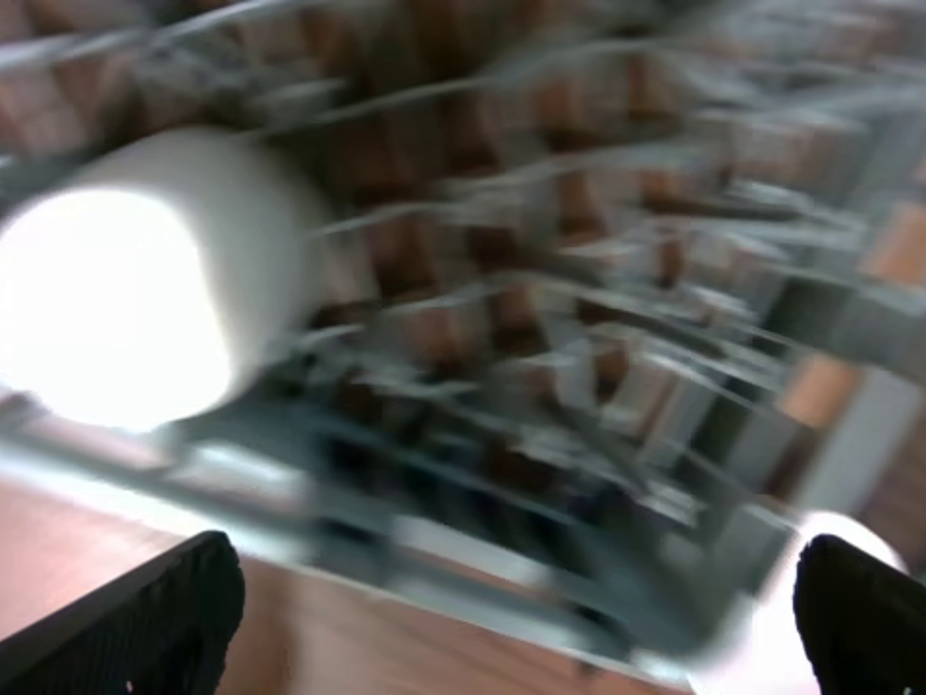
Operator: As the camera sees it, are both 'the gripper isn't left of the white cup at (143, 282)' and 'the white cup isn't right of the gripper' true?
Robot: yes
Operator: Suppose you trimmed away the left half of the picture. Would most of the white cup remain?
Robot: no
